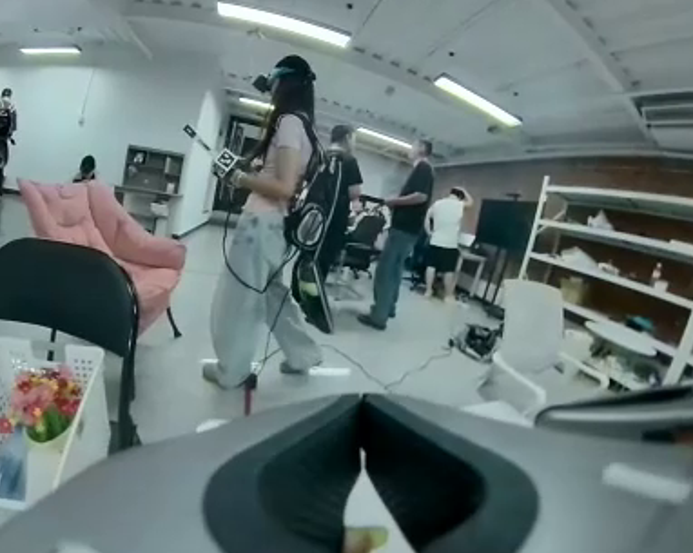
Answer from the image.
The spot at pixel (472, 291) or the spot at pixel (374, 185): which one is farther away from the camera? the spot at pixel (374, 185)
Of the two, the spot at pixel (352, 309) and the spot at pixel (182, 153), which one is farther back? the spot at pixel (182, 153)
Estimate depth: the spot at pixel (597, 285). Answer in m. 2.44 meters
What's the distance to the spot at pixel (556, 412) from the camera position? Answer in m. 0.12 meters
